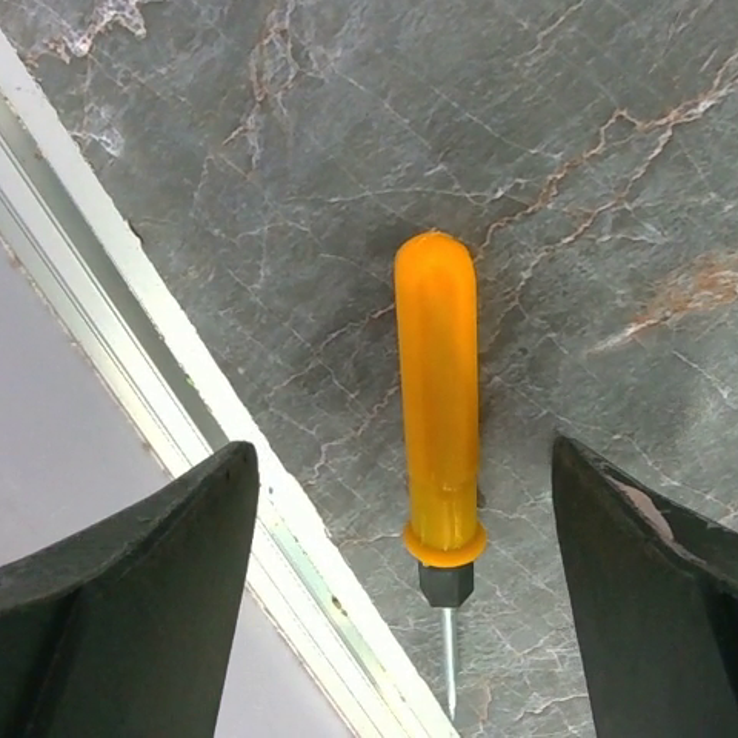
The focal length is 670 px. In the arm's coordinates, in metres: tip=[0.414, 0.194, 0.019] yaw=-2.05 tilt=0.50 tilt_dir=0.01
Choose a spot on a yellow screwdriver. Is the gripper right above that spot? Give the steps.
Yellow screwdriver: pixel (432, 262)
Going straight down, the gripper lands at: (404, 454)
Gap right in the picture: about 0.006 m
Gap up in the picture: about 0.045 m
Picture right, in the arm's axes = (cos(yaw), sin(yaw)) = (cos(-2.05), sin(-2.05)) = (-0.461, -0.887)
Picture up, in the arm's axes = (-sin(yaw), cos(yaw)) = (0.887, -0.461)
Move = gap right * picture right + gap up * picture up = 0.006 * (-0.461, -0.887) + 0.045 * (0.887, -0.461) = (0.037, -0.026) m
New position = tip + move = (0.414, 0.194) + (0.037, -0.026) = (0.451, 0.168) m
Distance to move = sqrt(0.037^2 + (-0.026)^2) = 0.045 m
Lined up (within 0.02 m)? 0.045 >= 0.02, so no
